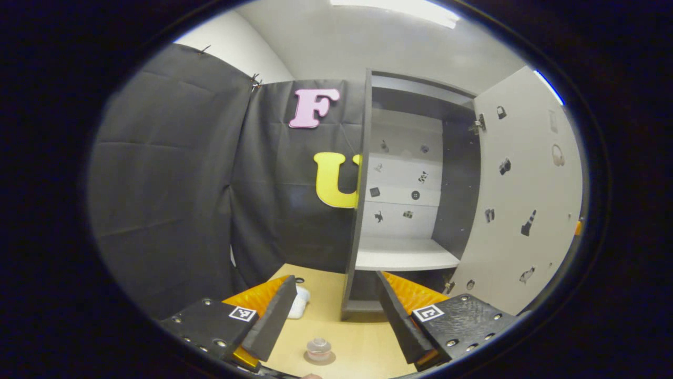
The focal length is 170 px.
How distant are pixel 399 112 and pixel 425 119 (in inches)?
5.29

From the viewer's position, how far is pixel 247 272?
946 millimetres

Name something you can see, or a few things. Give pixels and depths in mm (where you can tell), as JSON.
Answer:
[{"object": "table", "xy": [362, 342]}, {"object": "small clear bottle", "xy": [318, 348]}, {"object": "cabinet", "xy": [362, 184], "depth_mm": 399}]

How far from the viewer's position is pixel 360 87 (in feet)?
3.046

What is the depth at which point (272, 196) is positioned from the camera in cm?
93.6

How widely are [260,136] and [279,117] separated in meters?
0.187

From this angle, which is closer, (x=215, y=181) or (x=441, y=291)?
(x=441, y=291)

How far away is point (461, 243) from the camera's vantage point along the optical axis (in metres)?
0.427

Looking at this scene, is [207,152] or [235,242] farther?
[235,242]

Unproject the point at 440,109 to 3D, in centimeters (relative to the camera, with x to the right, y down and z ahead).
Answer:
(41.2, -36.3, 48.8)

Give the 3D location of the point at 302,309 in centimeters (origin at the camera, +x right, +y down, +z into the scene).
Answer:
(-13.4, 53.3, 50.0)

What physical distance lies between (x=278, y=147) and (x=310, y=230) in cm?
58.9

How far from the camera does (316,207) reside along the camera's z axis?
90.7 centimetres

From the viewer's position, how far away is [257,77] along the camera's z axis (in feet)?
3.393

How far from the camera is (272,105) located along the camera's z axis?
37.24 inches

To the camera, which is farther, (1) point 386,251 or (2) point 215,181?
(2) point 215,181

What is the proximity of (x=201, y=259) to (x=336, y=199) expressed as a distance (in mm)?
887

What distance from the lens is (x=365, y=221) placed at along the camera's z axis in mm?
720
